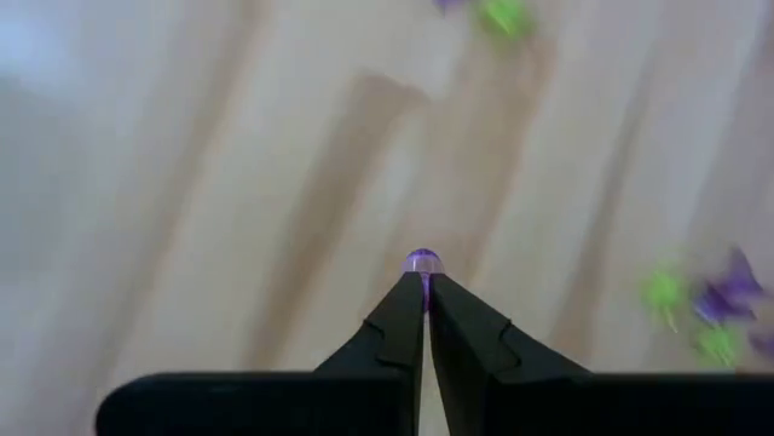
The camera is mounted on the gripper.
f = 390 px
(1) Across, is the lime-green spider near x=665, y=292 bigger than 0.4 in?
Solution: Yes
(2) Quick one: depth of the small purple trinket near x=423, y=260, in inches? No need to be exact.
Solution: 7 in
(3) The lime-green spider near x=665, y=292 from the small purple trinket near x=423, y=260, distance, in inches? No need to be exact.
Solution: 5 in
